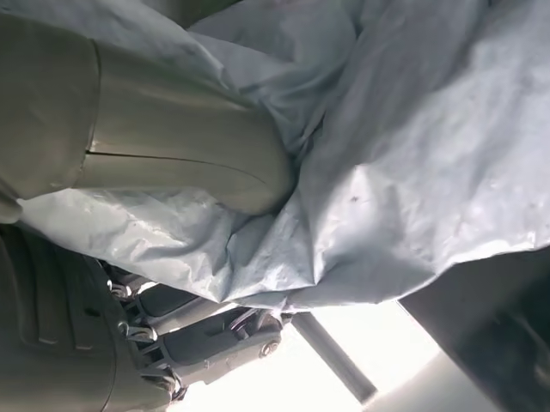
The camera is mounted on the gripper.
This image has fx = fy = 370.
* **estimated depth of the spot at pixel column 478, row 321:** 35.4 centimetres.
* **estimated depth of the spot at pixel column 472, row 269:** 35.4 centimetres.
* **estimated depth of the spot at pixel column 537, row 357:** 34.7 centimetres.
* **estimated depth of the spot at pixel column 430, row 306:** 36.1 centimetres.
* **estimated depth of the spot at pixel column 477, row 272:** 35.4 centimetres.
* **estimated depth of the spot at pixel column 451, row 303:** 35.7 centimetres.
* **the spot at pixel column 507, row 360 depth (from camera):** 35.1 centimetres.
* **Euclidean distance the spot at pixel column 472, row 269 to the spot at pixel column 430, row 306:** 5.2 centimetres.
